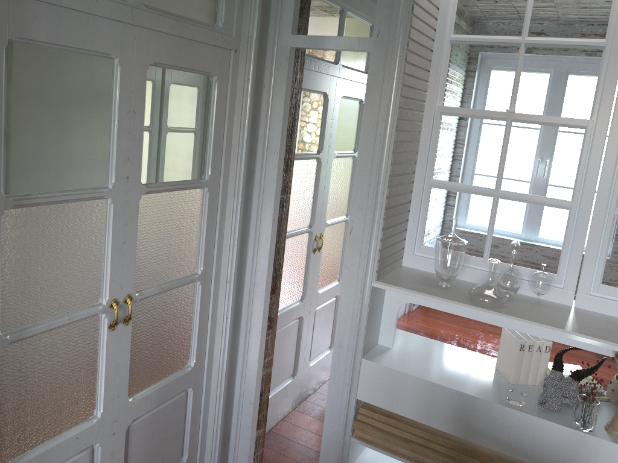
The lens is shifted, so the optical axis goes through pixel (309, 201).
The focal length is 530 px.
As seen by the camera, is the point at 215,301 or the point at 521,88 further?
the point at 215,301

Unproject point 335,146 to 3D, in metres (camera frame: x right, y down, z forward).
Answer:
(0.17, -0.34, 3.30)

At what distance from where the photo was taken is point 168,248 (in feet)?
6.97

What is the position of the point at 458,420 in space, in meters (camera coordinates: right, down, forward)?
(0.59, 0.86, 2.11)

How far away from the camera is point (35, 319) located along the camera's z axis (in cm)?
165

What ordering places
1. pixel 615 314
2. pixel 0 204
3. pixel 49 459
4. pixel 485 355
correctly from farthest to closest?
pixel 485 355, pixel 615 314, pixel 49 459, pixel 0 204

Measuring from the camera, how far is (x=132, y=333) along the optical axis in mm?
2028

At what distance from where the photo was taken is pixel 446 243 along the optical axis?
7.15 feet

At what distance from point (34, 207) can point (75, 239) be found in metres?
0.19

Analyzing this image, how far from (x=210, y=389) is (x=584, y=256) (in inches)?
68.5

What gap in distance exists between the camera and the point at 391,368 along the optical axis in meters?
2.23

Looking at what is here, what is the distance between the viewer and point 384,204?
2174 millimetres

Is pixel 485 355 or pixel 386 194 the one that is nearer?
pixel 386 194

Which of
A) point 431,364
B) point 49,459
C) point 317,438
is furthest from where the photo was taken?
point 317,438

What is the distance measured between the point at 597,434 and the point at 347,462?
3.39 feet

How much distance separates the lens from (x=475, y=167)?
2334 millimetres

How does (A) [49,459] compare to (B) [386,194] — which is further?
(B) [386,194]

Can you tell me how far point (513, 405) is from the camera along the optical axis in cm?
203

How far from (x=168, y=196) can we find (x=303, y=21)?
96cm

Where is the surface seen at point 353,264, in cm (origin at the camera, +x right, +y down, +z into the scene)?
(19, 26, 226)

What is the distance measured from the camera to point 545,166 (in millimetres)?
2198

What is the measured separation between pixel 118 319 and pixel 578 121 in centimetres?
191

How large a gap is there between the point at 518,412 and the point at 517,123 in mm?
1144
